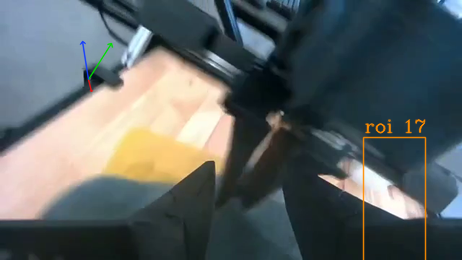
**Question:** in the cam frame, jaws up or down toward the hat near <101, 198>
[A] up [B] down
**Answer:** [B] down

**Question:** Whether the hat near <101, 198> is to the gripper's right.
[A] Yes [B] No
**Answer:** [B] No

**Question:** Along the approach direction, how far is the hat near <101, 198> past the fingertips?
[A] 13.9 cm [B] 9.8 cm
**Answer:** [A] 13.9 cm

